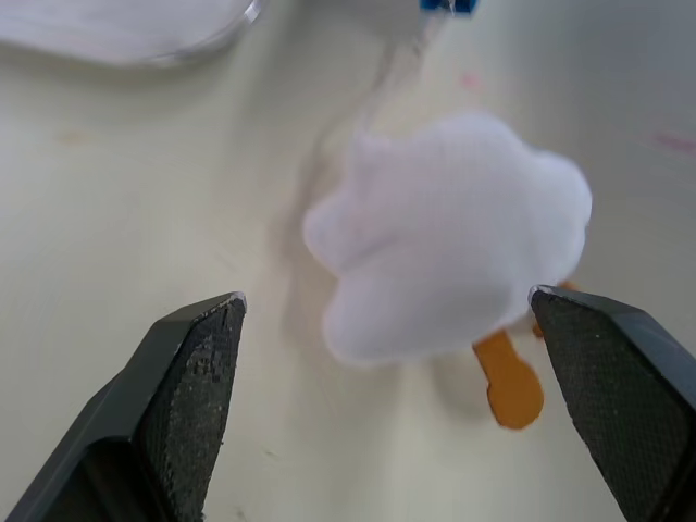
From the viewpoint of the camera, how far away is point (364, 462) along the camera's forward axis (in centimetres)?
13.6

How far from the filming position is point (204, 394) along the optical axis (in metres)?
0.075

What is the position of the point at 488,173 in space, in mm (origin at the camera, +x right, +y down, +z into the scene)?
(38, -24, 116)

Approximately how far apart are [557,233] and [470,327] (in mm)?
36

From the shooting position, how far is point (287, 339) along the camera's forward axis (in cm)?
14.7

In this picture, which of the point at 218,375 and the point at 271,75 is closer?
the point at 218,375

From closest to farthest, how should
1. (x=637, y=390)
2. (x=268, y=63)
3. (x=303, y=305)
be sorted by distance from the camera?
(x=637, y=390) < (x=303, y=305) < (x=268, y=63)

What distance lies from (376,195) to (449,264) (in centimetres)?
3.2

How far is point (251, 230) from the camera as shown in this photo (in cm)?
16.4

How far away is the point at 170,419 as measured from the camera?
0.062 m

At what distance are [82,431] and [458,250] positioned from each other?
8.7cm

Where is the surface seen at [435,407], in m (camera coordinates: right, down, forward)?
(0.029, 0.049, 0.142)

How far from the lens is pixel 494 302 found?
0.109 m

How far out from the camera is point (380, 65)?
0.630 feet

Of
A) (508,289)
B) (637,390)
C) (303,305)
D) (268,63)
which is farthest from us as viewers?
(268,63)

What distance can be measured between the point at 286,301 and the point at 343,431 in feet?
0.155

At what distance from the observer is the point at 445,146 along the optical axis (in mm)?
125

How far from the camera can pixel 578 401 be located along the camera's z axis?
85mm

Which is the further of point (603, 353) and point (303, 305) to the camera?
point (303, 305)

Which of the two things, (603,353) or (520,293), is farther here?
(520,293)

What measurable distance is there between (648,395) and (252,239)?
131 mm

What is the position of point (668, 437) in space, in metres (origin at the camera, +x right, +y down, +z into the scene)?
(0.045, 0.025, 0.060)
